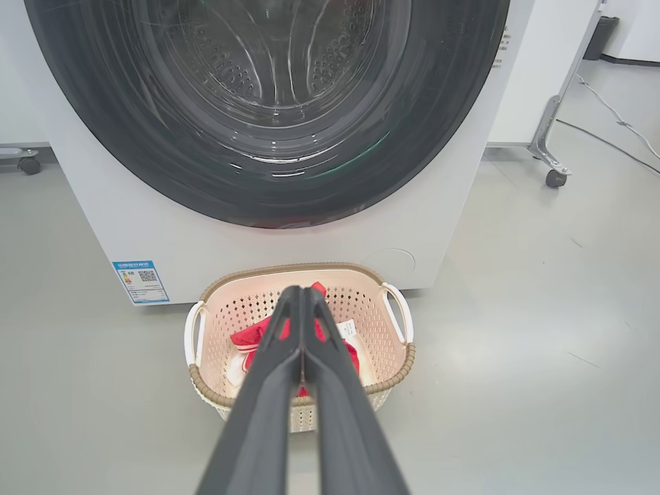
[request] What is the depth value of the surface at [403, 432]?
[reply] It's 18.8 inches away.
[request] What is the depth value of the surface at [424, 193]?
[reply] It's 20.3 inches away.
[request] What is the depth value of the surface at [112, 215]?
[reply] It's 18.2 inches away.
